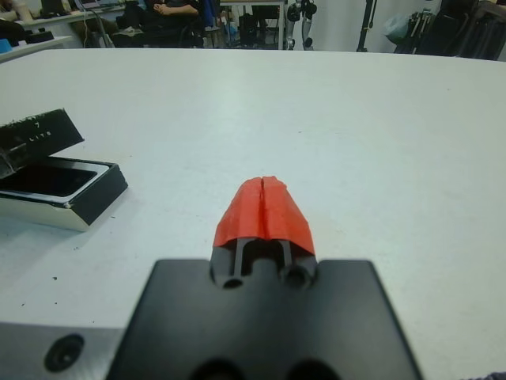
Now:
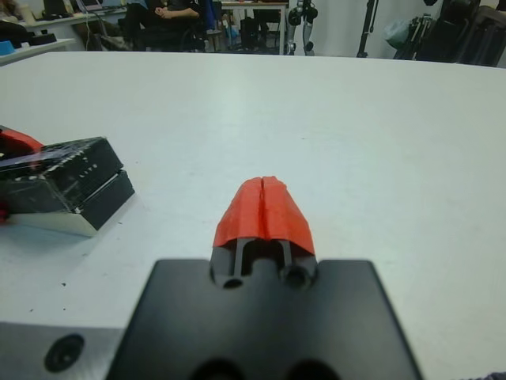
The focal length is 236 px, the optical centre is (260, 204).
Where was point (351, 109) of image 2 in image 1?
[349, 103]
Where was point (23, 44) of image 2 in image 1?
[20, 42]
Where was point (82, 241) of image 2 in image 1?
[74, 235]
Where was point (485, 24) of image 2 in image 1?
[485, 19]
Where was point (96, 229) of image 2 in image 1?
[88, 223]
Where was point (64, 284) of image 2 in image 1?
[55, 278]
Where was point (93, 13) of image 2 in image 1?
[91, 10]
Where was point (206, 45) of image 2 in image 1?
[205, 42]
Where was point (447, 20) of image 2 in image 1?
[447, 14]
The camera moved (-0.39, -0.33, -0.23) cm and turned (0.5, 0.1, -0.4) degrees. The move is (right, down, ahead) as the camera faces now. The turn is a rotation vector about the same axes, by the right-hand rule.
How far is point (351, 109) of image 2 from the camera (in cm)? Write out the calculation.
In image 1: (349, 103)
Lens distortion: small
Without the rotation = (349, 103) rotated by (-0.5, -0.1, 0.4) degrees = (349, 106)
Parallax in y = 106 − 109 = -3 px, too small to triangulate
Depth ≈ 32.8 cm
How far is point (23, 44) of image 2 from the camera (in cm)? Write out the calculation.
In image 1: (20, 42)
Lens distortion: too large to triangulate
Depth ≈ 84.7 cm
